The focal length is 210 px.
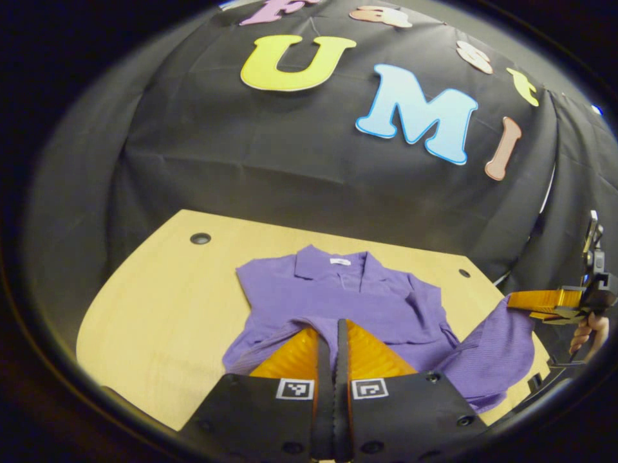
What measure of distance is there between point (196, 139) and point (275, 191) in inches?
14.77

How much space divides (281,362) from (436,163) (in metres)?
0.71

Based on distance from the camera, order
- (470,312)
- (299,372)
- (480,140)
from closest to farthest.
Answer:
(299,372) → (470,312) → (480,140)

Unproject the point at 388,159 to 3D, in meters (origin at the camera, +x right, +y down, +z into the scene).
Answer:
(0.237, -0.253, 0.562)

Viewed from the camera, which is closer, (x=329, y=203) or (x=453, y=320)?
(x=453, y=320)

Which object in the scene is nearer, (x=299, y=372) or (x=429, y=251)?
(x=299, y=372)

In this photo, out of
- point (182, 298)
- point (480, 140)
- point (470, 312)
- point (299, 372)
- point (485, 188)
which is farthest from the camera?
point (485, 188)

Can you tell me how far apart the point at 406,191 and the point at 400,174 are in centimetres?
7.1

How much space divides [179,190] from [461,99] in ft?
3.56

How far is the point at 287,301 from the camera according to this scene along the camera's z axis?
0.36 m

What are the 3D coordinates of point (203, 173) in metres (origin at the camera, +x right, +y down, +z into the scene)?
(-0.376, -0.227, 0.631)

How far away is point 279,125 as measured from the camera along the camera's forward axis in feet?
1.80

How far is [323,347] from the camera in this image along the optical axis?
10.1 cm

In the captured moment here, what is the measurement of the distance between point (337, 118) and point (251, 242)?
47.7cm

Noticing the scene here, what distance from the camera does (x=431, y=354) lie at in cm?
26.5

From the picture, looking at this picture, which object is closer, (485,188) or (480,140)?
(480,140)

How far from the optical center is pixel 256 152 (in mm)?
590

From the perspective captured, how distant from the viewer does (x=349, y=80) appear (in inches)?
18.17

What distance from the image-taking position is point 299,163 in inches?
23.40

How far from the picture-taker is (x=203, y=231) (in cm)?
54.7

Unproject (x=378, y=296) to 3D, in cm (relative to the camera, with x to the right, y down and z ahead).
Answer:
(15.2, 16.6, 41.9)

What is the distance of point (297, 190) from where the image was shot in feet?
2.09

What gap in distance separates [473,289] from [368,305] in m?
0.44
